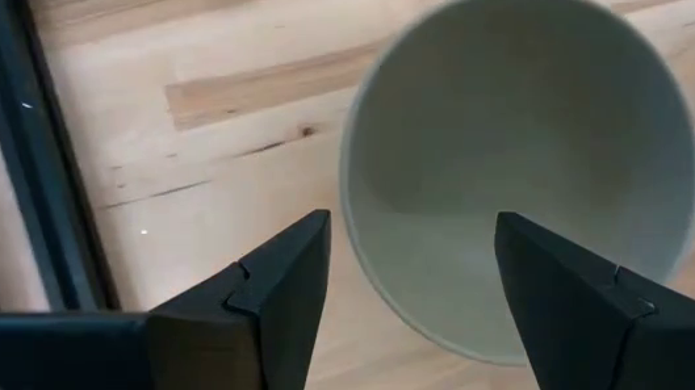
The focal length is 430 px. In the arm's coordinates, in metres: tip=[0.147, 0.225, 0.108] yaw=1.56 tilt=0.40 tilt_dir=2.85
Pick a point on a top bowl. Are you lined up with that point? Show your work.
Top bowl: pixel (561, 150)
Going straight down, the gripper lands at: (383, 207)
Offset right in the picture ~ 0.095 m
Offset up in the picture ~ 0.027 m
Picture right, in the arm's axes = (cos(yaw), sin(yaw)) = (cos(1.56), sin(1.56)) = (0.011, 1.000)
Picture up, in the arm's axes = (-sin(yaw), cos(yaw)) = (-1.000, 0.011)
Move = offset right * picture right + offset up * picture up = 0.095 * (0.011, 1.000) + 0.027 * (-1.000, 0.011) = (-0.026, 0.095) m
Target = tip + move = (0.147, 0.225) + (-0.026, 0.095) = (0.121, 0.320) m
Distance to move = sqrt((-0.026)**2 + 0.095**2) = 0.098 m
Lined up (within 0.02 m)? 0.098 >= 0.02, so no
